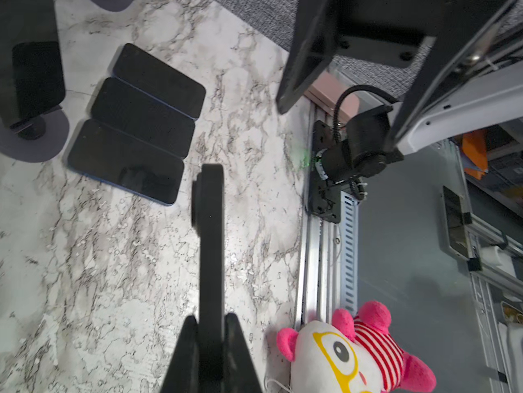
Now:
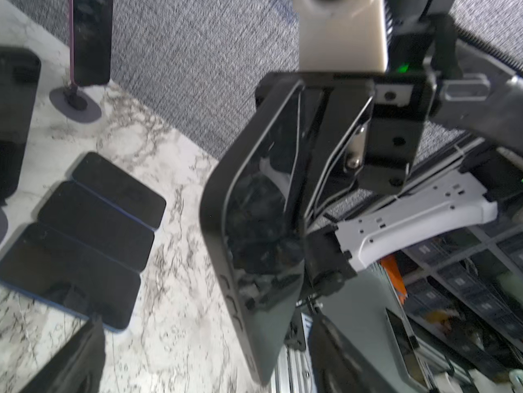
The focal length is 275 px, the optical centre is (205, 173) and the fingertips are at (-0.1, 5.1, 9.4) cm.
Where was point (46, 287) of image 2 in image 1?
[108, 172]
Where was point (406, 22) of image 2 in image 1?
out of view
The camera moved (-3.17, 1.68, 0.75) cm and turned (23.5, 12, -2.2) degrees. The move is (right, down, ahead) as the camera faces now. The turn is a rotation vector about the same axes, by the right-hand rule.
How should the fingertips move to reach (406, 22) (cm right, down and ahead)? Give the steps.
Match in image 1: out of view, so can't triangulate
Depth ≈ 19.7 cm
Right of the camera ≈ 14.3 cm
Down from the camera ≈ -10.1 cm
From the fingertips = (right, down, depth) - fingertips = (14.3, -10.1, 19.7) - (-0.1, 5.1, 9.4) = (14.4, -15.2, 10.3) cm
Would closing now pinch that exact spot? no
